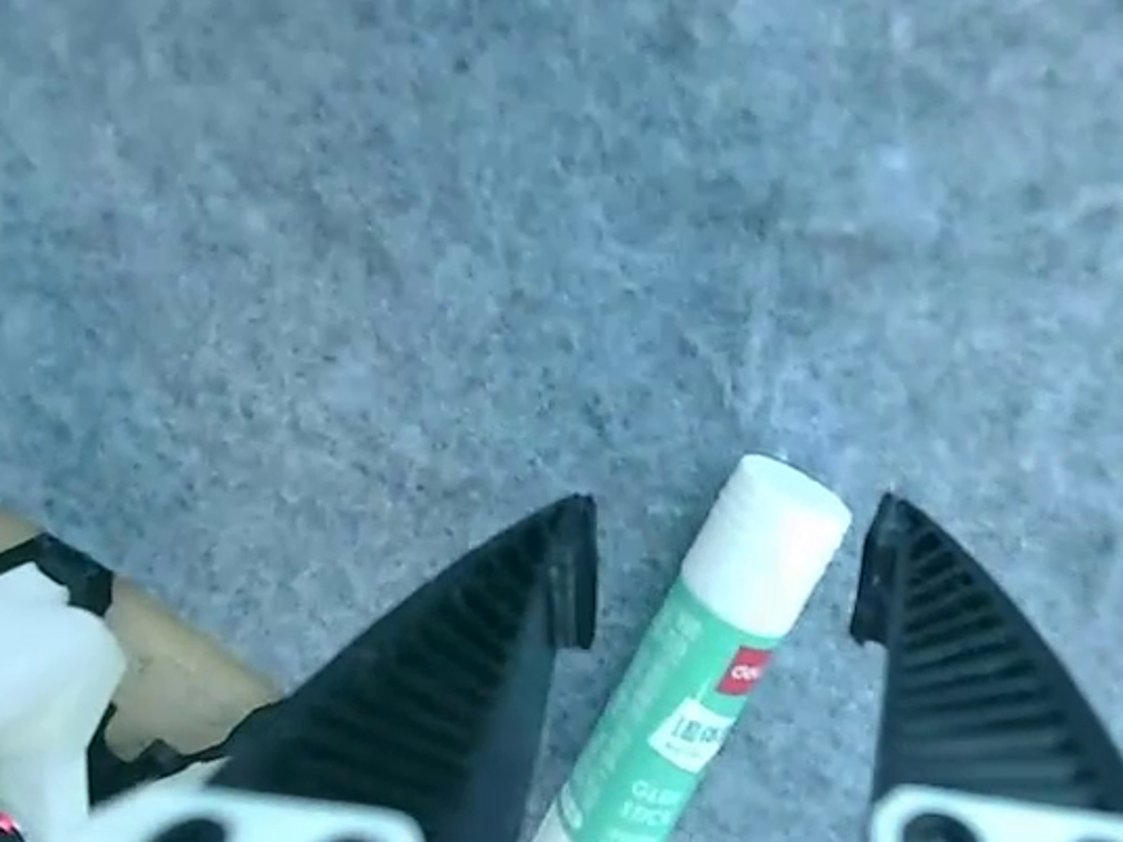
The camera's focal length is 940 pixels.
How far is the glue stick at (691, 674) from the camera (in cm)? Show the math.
Actual size ≈ 1.9 cm
Opposite edges: (639, 645), (745, 704)
Size in pixels = √((745 - 639)² + (704 - 645)²) = 121 px
Distance = focal length · actual size / size in pixels = 940 · 1.9 / 121 = 14.8 cm
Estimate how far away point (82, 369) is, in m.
0.171
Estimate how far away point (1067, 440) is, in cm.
15.1
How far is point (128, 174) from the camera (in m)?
0.164
